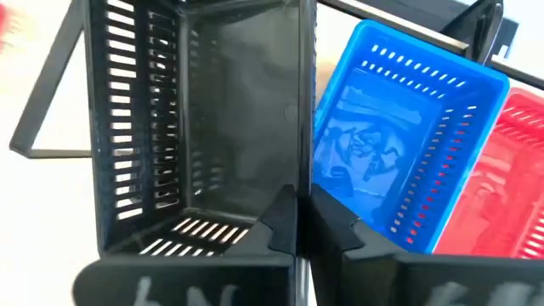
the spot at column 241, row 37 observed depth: 6.2 inches
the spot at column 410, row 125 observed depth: 10.4 inches
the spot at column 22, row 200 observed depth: 12.8 inches
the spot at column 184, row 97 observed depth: 6.8 inches
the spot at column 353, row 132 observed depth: 10.5 inches
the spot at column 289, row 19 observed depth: 5.9 inches
